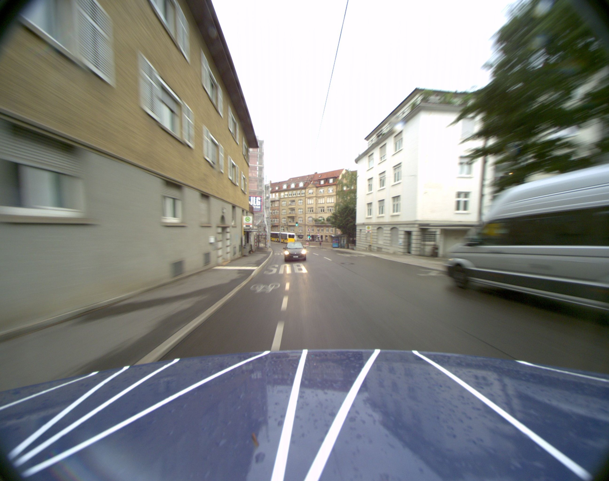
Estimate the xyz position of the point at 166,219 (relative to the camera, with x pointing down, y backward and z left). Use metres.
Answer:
(-0.80, -7.39, 4.80)

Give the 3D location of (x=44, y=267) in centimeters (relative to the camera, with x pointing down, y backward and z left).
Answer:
(41, -362, 441)

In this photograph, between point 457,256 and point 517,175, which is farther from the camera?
point 517,175

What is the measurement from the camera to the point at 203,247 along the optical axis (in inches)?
391

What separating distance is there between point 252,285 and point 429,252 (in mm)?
18212

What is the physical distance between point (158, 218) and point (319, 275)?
662 cm

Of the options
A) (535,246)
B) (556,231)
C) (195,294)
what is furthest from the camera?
(195,294)

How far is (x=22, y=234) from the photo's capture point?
10.9ft

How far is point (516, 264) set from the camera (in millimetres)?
5029

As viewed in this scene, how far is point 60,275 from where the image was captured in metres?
3.85

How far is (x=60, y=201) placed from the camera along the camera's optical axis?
4.23m

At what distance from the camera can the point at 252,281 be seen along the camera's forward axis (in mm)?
9059

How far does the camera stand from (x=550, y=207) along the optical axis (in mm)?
4525

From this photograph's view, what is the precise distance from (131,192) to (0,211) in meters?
2.35

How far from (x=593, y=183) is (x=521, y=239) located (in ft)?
5.00

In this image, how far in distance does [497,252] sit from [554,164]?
545cm

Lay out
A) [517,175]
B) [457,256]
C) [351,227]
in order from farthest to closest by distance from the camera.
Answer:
[351,227]
[517,175]
[457,256]

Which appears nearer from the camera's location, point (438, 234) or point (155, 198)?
point (155, 198)

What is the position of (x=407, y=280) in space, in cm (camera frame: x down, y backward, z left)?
(377, -2144, -1025)

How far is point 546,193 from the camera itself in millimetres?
4652

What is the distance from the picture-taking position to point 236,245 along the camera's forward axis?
1606 cm

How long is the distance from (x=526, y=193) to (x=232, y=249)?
1442 centimetres

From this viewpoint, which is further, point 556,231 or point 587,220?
point 556,231
